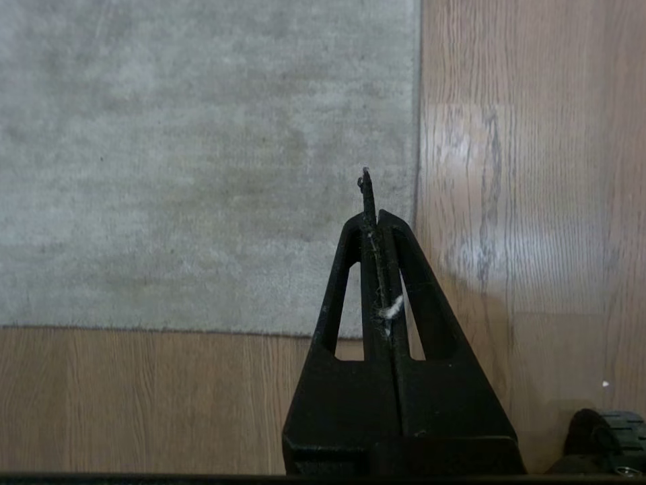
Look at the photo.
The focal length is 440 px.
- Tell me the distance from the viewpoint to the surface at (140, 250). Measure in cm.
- 62.7 centimetres
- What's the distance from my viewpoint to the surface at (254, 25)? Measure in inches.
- 24.9 inches
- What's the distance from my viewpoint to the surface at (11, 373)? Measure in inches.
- 25.5 inches
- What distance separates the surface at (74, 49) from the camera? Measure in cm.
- 64.1 centimetres
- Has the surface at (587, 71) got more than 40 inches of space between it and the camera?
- no
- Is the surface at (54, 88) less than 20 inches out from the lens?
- no
